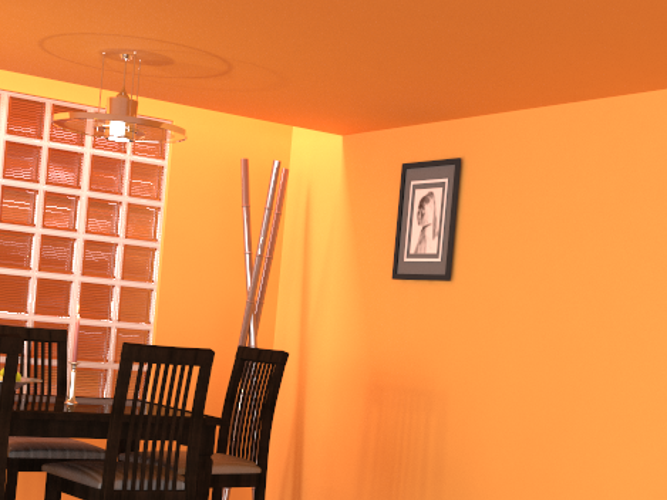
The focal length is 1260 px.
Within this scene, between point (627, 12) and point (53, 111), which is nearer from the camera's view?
point (627, 12)

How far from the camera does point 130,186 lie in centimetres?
536

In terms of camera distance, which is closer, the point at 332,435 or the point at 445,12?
the point at 445,12

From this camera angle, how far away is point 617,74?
3758 mm

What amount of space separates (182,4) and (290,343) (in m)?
2.42

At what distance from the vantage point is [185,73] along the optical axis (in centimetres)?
437

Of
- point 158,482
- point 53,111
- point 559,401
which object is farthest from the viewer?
point 53,111

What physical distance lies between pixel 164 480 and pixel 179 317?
1.84m

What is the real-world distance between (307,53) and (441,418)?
151 cm

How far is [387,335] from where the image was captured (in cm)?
498

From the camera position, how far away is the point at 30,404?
390 centimetres

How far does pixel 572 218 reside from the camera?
4.17m

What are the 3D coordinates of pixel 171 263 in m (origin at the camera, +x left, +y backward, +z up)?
(0.70, -5.45, -0.06)

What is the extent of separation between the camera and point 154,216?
542 cm

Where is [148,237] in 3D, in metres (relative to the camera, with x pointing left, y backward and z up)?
(0.79, -5.41, 0.05)

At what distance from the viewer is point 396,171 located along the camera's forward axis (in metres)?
5.05

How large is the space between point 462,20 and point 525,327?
4.43 ft

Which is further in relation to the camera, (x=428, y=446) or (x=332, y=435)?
(x=332, y=435)

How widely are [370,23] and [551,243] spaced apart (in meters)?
1.19

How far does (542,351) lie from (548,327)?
3.3 inches

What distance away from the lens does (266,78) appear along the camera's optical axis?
4.33 meters

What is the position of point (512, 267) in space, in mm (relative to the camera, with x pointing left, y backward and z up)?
(-625, -4393, -63)

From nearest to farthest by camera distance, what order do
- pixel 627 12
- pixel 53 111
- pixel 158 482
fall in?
1. pixel 627 12
2. pixel 158 482
3. pixel 53 111
